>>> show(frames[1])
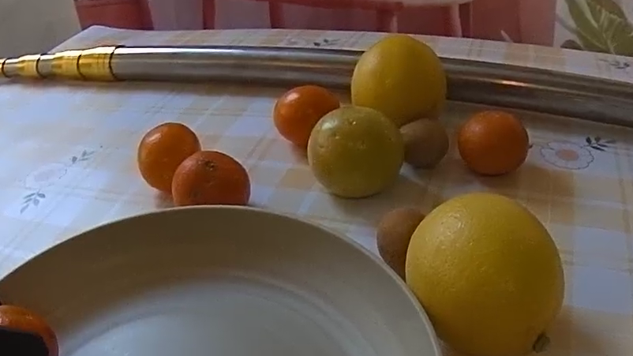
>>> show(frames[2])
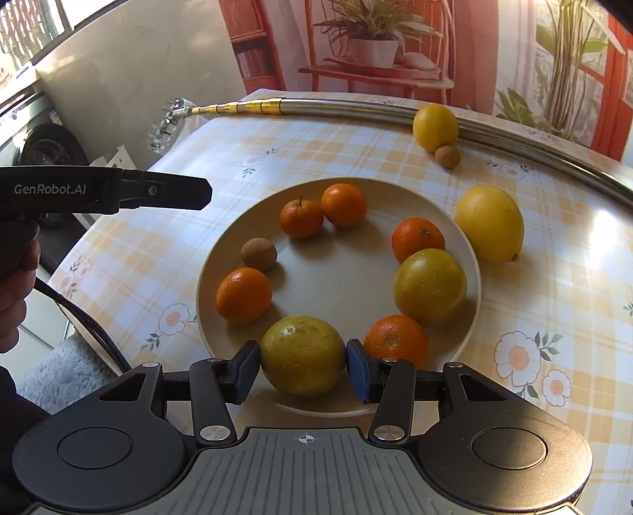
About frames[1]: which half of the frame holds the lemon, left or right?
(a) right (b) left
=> a
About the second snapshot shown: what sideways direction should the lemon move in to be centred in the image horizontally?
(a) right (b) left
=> b
